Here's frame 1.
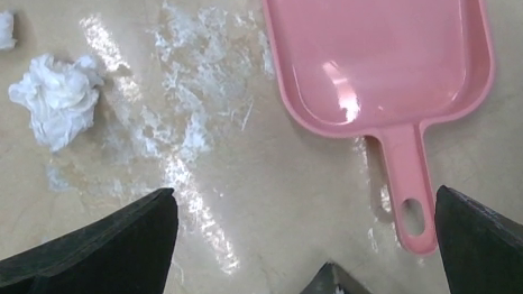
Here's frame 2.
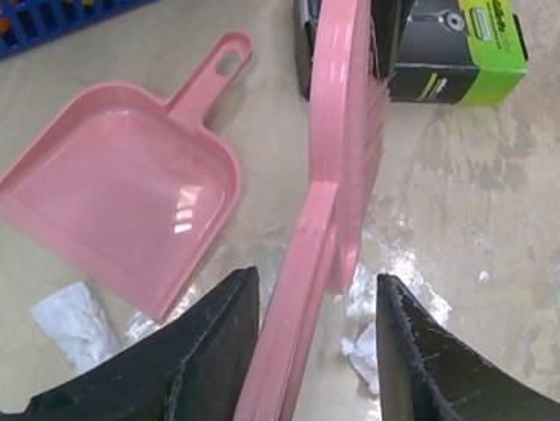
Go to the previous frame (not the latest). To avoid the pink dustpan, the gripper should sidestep left.
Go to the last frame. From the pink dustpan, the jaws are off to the right as seen in the photo.
